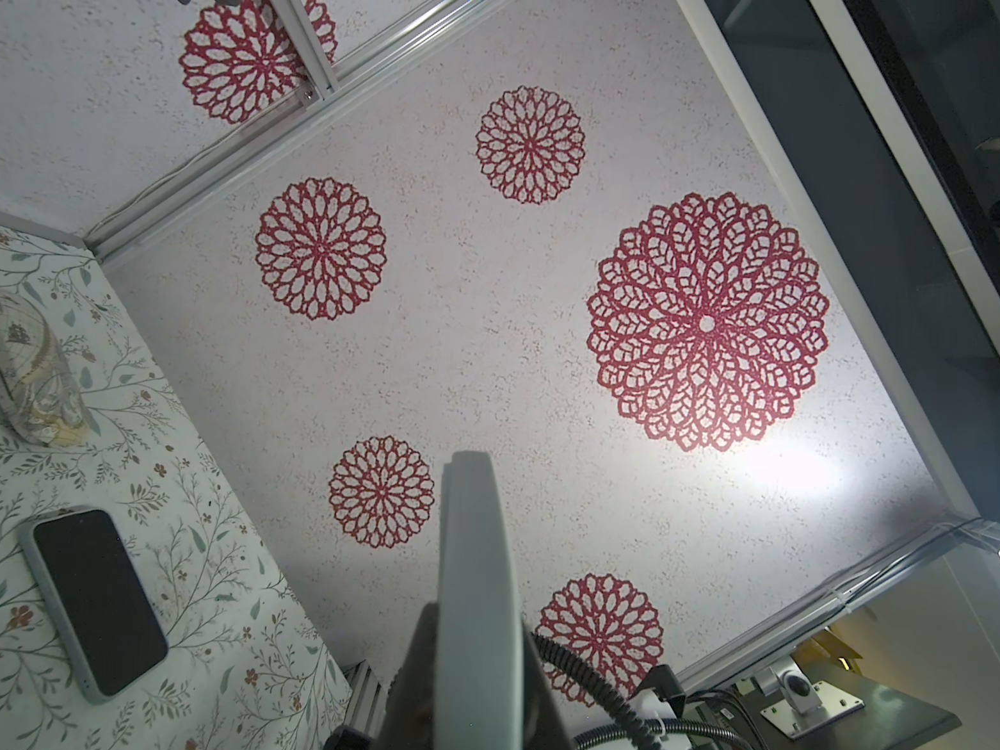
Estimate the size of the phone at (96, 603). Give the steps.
Real size ≈ 14.7 cm
Edge pixels: (59, 515), (131, 682)
Size in pixels = √((131 − 59)² + (682 − 515)²) = 182 px
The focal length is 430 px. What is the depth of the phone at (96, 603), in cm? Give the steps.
Depth = focal length × real size ÷ size in pixels = 430 × 14.7 ÷ 182 = 34.7 cm
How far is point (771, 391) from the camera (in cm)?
68.9
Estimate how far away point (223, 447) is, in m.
0.683
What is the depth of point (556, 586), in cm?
69.0
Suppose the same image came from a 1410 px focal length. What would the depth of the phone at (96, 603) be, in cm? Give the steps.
Depth = focal length × real size ÷ size in pixels = 1410 × 14.7 ÷ 182 = 113.9 cm
